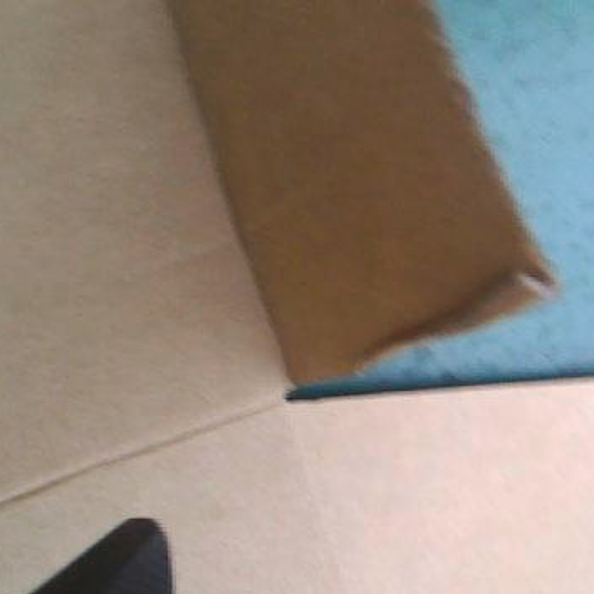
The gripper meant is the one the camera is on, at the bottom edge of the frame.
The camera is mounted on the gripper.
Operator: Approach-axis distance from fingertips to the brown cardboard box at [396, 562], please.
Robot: Something like 0.072 m.
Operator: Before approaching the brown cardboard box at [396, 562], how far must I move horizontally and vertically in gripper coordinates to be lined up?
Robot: It's 0.001 m to the right and 0.046 m down in the gripper's frame.
